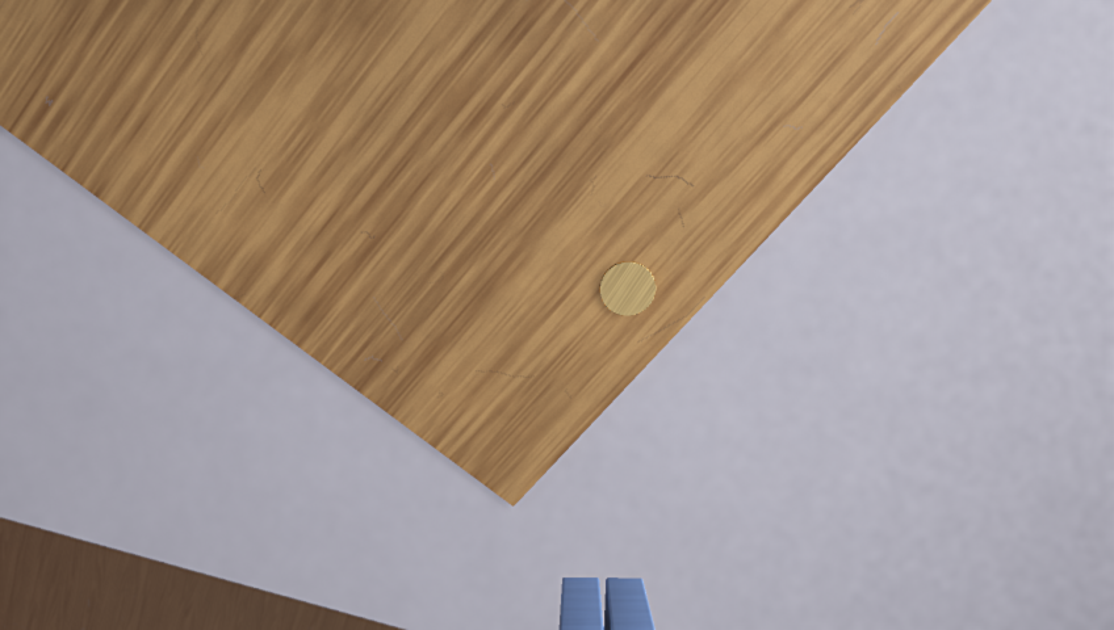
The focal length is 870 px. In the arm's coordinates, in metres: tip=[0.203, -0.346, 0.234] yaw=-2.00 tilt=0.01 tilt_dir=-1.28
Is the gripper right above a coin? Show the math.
Coin: at (627, 288)
Going straight down, the gripper lands at: (567, 280)
Gap right in the image ~ 0.025 m
Gap up in the image ~ -0.003 m
Image right, in the arm's axes = (cos(yaw), sin(yaw)) = (cos(-2.00), sin(-2.00)) = (-0.416, -0.909)
Image up, in the arm's axes = (-sin(yaw), cos(yaw)) = (0.909, -0.416)
Move = gap right * image right + gap up * image up = 0.025 * (-0.416, -0.909) + (-0.003) * (0.909, -0.416) = (-0.013, -0.021) m
Target = tip + move = (0.203, -0.346) + (-0.013, -0.021) = (0.190, -0.367) m
Length of the move = sqrt((-0.013)**2 + (-0.021)**2) = 0.025 m
Lined up (within 0.02 m)? 0.025 >= 0.02, so no
